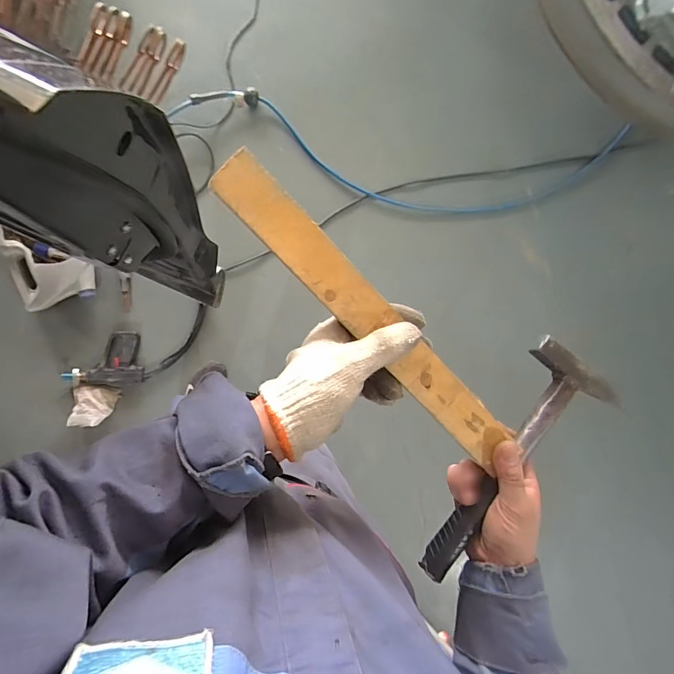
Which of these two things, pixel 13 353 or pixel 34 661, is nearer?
pixel 34 661

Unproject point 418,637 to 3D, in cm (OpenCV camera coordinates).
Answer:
(5.3, 19.8, 27.0)

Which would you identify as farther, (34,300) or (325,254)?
(34,300)

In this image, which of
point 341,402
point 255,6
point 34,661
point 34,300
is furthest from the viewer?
point 255,6

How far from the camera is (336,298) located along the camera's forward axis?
33.0 cm

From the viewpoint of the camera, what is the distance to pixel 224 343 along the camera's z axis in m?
1.559

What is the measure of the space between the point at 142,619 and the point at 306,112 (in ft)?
6.032

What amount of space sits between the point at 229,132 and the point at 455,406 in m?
1.517

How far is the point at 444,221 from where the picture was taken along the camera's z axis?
1.857 meters

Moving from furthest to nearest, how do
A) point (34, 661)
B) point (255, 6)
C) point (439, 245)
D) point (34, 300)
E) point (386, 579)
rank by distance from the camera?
point (439, 245), point (255, 6), point (34, 300), point (386, 579), point (34, 661)

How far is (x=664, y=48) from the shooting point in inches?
48.85

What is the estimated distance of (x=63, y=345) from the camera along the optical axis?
1.419 m

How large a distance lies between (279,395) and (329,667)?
0.166 meters

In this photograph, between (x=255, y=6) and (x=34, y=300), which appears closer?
(x=34, y=300)

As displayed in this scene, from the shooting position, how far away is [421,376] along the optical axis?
360 millimetres

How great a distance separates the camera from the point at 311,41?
1587 millimetres

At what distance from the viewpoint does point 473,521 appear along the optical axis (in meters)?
0.396

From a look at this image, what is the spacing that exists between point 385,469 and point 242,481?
139.2 centimetres

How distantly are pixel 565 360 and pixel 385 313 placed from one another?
212 millimetres

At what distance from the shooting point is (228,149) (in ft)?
5.047

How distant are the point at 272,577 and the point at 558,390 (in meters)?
0.323

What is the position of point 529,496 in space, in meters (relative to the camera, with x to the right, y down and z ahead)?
(0.184, 0.152, 0.392)

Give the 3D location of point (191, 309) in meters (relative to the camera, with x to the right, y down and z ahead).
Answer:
(-0.513, -0.096, 1.451)
